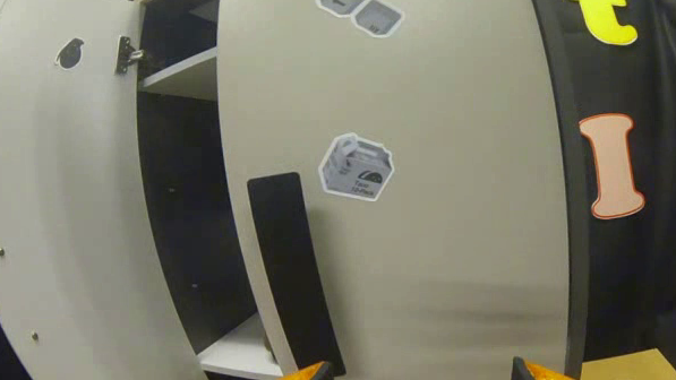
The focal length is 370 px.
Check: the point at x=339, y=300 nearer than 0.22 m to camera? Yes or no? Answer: No.
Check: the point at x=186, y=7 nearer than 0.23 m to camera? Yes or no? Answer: No.
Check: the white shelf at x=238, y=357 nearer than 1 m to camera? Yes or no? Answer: Yes.
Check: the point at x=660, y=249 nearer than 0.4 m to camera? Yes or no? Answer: No.
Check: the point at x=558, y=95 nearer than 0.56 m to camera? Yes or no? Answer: Yes.
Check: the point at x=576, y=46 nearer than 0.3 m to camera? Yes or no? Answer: No.
